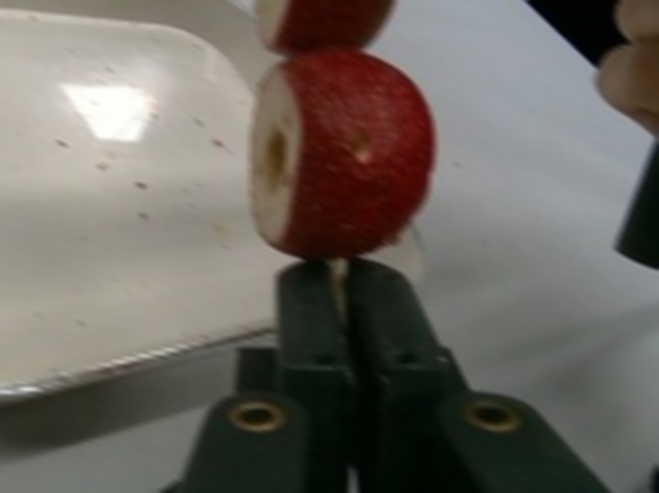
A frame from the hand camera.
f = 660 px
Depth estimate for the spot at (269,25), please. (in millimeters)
113 mm.
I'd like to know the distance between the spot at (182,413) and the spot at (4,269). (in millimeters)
52 mm.
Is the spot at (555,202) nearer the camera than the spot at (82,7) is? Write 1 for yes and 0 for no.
0
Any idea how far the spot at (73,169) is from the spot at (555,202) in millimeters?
218 mm.
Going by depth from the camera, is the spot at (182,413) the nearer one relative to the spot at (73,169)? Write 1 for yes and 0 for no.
1
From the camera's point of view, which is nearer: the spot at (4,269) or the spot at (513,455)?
The spot at (513,455).
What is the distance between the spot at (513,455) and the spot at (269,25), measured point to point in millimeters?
81 mm.
